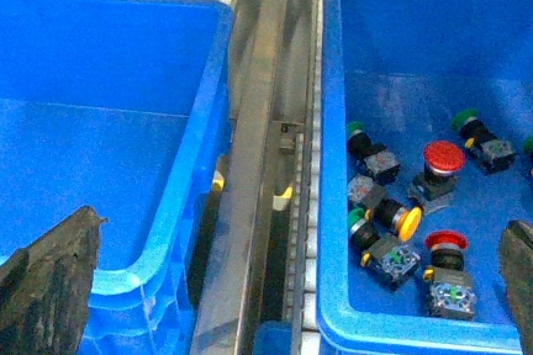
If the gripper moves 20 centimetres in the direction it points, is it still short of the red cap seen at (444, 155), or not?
yes
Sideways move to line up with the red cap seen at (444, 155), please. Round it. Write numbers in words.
right nineteen centimetres
